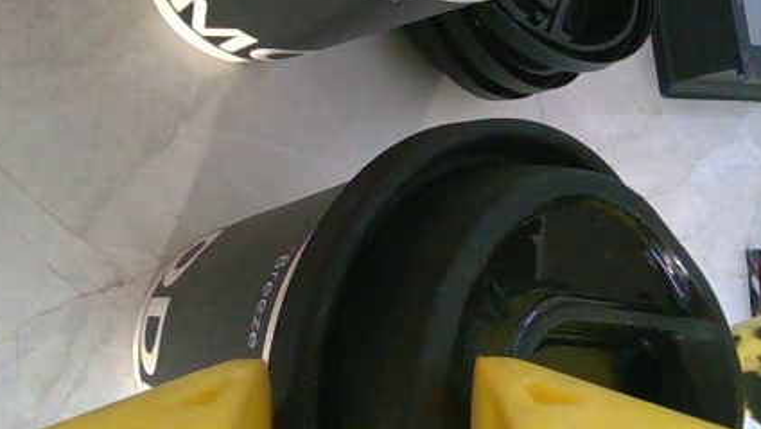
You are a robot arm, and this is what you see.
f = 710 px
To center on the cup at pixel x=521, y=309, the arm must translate right.
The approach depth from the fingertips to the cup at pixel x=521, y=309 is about 0.4in.
